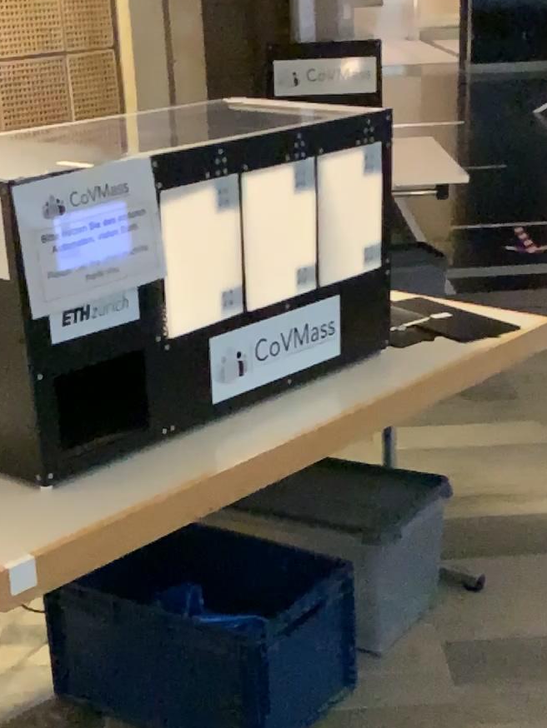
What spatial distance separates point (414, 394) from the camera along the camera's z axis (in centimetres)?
274

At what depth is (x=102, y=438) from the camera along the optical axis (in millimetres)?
2360

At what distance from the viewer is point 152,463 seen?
2.34m

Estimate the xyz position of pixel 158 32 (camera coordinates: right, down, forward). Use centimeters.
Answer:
(-33, -95, 393)

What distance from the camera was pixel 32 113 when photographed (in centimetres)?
366

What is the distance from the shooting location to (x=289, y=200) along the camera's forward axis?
2640 mm

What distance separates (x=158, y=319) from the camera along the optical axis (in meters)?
2.41

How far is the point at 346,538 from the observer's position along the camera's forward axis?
3085mm

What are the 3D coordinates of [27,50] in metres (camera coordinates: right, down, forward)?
(-0.64, -0.82, 3.60)

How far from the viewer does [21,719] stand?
2.92 m

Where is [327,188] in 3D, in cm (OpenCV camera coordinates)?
(11, -35, 273)

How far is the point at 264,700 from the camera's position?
105 inches
